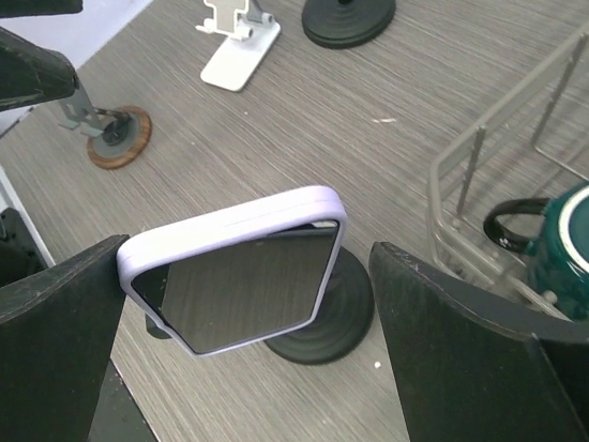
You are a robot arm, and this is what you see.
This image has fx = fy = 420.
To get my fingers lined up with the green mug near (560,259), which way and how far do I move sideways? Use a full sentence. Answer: Centering the tool tip on the green mug near (560,259) calls for a sideways translation of 6.7in to the right.
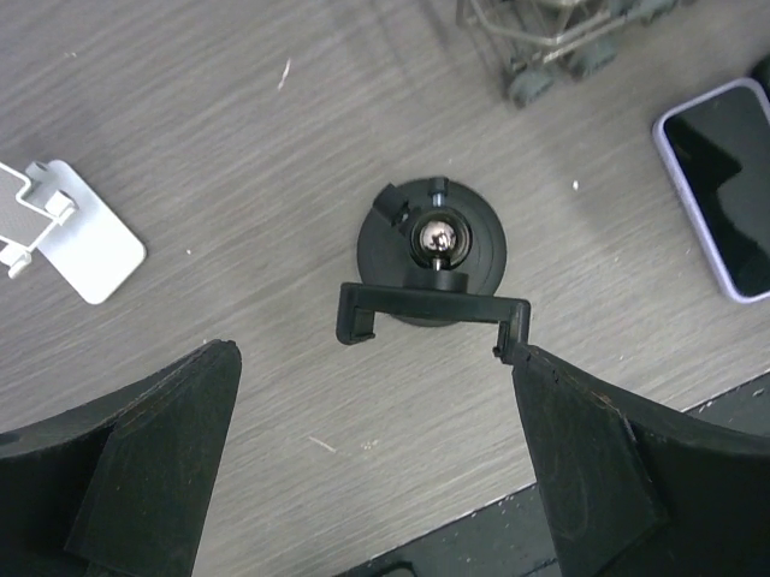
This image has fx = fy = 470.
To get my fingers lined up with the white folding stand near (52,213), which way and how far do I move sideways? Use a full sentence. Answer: Centering the tool tip on the white folding stand near (52,213) calls for a sideways translation of 9.0in to the left.
